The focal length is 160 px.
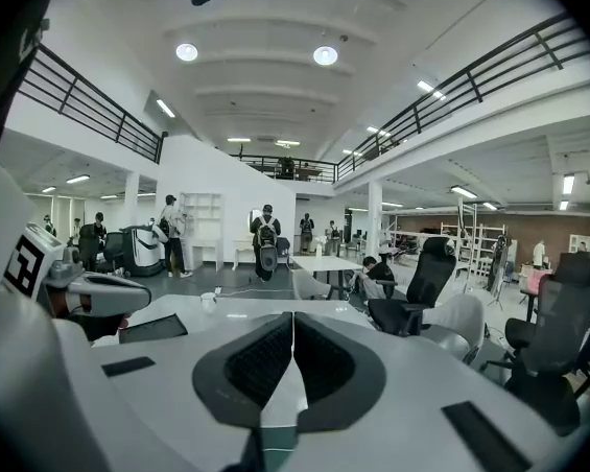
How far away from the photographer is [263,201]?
4118mm

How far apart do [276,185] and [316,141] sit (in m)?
5.85

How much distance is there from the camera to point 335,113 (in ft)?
18.38

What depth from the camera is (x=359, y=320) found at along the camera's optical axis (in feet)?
2.37

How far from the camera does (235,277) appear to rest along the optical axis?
3278mm

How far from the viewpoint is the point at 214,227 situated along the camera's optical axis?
12.619 feet

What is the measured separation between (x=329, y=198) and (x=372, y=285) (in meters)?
4.91

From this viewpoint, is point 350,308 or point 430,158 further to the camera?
point 430,158

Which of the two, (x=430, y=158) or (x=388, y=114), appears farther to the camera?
(x=388, y=114)

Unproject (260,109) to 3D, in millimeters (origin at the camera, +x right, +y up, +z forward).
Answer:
(-1495, 5551, 5719)

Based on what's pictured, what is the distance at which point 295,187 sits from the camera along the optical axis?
5717 mm

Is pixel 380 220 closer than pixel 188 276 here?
No

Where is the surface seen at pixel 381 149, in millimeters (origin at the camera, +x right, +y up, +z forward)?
(2355, 2342, 3668)

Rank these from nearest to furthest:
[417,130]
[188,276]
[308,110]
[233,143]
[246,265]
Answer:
[417,130] < [188,276] < [246,265] < [308,110] < [233,143]

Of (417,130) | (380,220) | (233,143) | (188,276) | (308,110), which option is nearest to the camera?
(417,130)

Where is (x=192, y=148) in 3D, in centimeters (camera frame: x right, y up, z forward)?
(-283.5, 242.7, 359.4)

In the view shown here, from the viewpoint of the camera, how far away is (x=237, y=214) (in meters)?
3.99

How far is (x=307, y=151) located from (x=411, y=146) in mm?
7367

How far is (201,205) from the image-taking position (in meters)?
3.71

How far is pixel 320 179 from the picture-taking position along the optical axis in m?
6.28

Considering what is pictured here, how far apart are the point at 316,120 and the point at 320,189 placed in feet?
11.96

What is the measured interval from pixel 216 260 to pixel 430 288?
3.97 meters

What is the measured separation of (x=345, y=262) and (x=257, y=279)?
2047 millimetres
